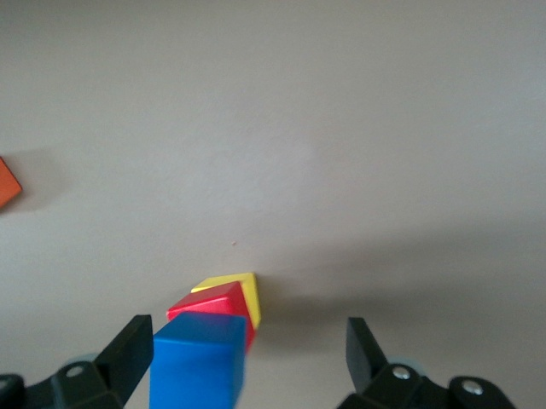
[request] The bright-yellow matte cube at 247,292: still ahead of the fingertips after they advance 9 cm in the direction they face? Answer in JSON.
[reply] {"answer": true}
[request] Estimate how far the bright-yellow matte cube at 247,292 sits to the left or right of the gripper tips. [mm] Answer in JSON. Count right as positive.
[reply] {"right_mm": -12}
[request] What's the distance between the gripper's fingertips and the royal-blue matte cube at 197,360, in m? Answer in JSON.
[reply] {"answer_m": 0.042}
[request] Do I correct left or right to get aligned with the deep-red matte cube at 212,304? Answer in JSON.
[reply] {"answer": "left"}
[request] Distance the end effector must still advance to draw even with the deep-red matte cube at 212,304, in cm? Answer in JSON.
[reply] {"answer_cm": 6.6}
